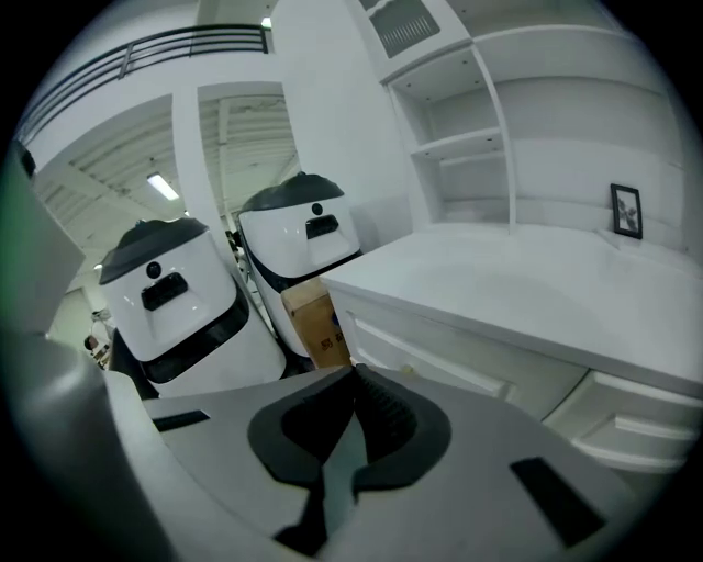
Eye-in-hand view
How far away from the viewer does the spot at 355,292 sit?
Answer: 27.1cm
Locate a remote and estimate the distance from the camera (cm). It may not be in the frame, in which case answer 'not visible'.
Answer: not visible
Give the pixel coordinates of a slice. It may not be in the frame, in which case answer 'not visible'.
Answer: not visible
How far does the white cabinet at 462,361 lie from the point of view of this shot? It may not be in the frame, in which case answer 'not visible'.
Answer: 17.3cm
What depth would a depth sensor at the camera report for the spot at 341,273?
Answer: 33.6cm
